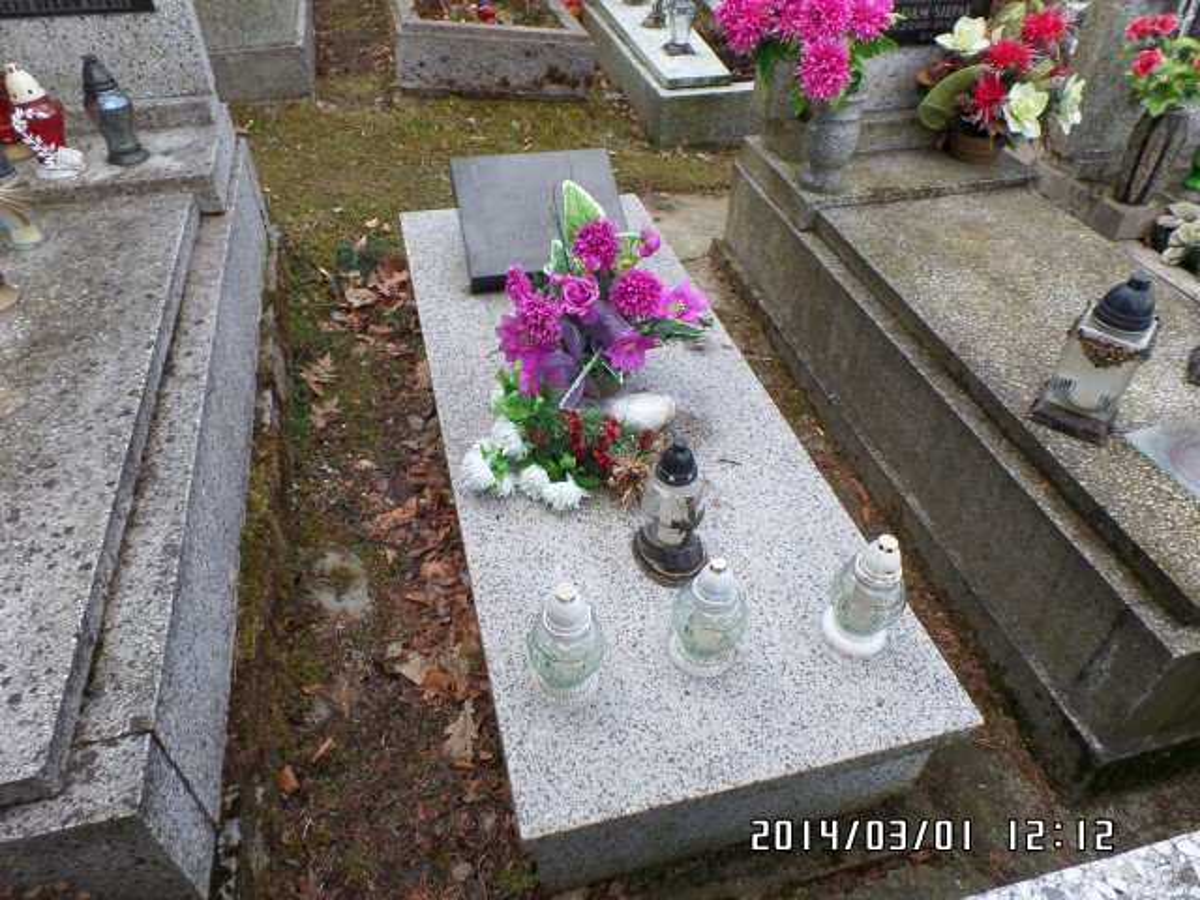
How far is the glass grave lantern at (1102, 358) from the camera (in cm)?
150.9
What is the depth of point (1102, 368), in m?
1.45
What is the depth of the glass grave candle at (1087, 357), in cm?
150.9
